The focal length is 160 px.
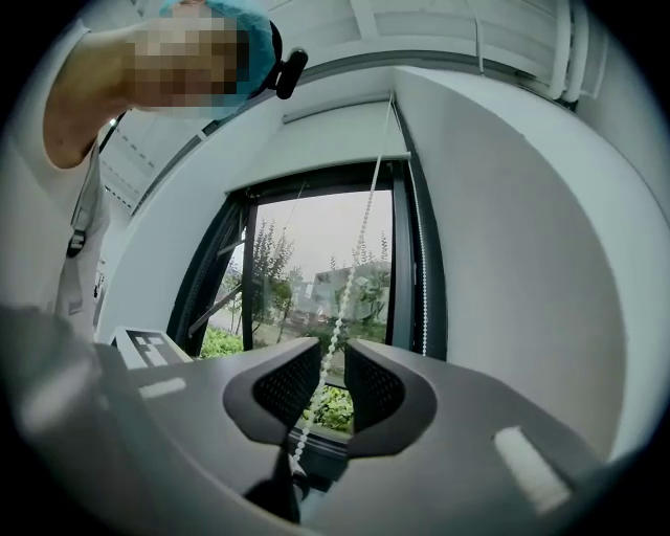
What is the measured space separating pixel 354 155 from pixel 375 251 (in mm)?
315

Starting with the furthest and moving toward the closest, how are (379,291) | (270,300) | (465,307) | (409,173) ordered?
(270,300)
(379,291)
(409,173)
(465,307)

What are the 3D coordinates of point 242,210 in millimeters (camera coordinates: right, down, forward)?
(-424, -246, 636)

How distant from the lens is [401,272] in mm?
295

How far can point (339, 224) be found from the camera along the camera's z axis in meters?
0.572

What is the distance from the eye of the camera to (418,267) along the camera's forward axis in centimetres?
29.2

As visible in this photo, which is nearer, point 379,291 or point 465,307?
point 465,307

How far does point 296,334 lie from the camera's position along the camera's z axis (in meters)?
0.577

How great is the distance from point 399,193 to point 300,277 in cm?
44.2

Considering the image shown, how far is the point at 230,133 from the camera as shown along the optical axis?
51.1cm

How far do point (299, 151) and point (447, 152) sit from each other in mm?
545

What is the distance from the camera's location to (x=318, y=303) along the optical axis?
22.21 inches

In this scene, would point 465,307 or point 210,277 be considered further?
point 210,277

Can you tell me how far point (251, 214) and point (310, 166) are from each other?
1.292 ft

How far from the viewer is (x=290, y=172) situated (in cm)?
48.3

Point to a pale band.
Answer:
(335,131)

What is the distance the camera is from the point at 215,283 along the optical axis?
559 mm

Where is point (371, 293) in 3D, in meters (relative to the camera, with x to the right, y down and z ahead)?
(0.115, 0.093, 0.500)
